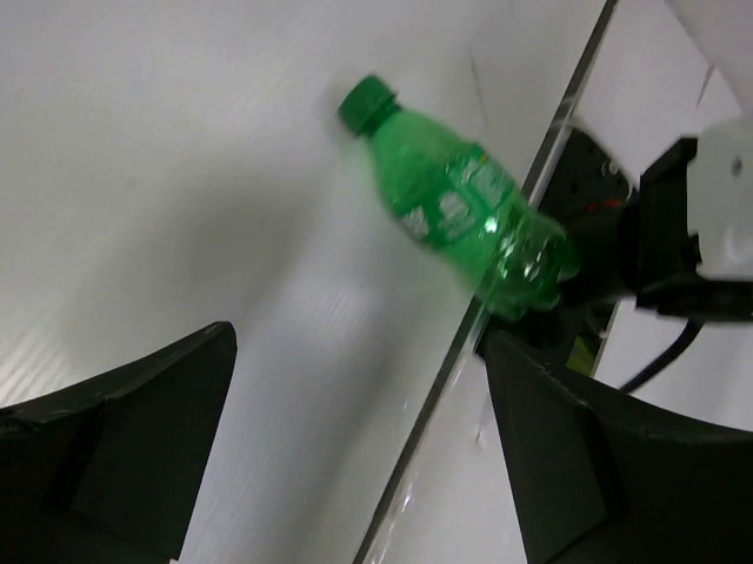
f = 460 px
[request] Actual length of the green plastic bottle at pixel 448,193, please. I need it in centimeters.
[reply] 16.5 centimeters.
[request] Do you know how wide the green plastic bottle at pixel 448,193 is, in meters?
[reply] 0.060 meters.
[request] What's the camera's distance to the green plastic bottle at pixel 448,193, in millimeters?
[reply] 236 millimeters.
